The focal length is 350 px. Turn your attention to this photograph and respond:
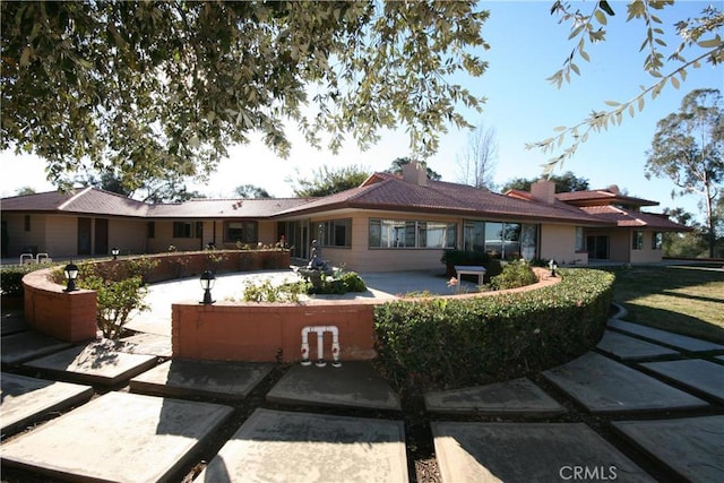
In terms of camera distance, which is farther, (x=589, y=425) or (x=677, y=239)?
(x=677, y=239)

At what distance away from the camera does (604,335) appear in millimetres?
5402

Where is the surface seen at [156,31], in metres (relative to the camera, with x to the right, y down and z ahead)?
(-2.16, -2.21, 3.70)

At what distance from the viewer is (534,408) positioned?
303cm

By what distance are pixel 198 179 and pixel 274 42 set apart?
13.0ft

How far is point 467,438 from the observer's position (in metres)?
2.64

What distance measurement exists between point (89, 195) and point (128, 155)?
22.2 meters

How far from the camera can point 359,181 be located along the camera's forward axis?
3612 centimetres

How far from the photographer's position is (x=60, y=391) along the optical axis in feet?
10.5

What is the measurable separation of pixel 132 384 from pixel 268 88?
320cm

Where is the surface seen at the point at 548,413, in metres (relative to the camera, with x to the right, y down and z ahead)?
(1.59, 1.47, 3.01)

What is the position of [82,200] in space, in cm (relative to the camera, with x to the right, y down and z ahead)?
(-1694, -246, 2128)

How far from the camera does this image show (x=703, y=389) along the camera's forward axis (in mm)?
3510

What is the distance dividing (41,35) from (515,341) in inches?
187

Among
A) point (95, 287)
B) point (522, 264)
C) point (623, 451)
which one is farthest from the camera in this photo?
point (522, 264)

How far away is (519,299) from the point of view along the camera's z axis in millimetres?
4051

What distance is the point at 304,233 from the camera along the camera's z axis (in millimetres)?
19500

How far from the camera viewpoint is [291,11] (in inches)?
118

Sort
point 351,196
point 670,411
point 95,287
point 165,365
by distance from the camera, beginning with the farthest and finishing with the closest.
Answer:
point 351,196 > point 95,287 > point 165,365 > point 670,411

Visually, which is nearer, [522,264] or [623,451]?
[623,451]

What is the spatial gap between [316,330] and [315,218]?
1445 cm

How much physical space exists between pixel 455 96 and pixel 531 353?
297cm

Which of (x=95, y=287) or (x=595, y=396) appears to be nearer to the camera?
(x=595, y=396)
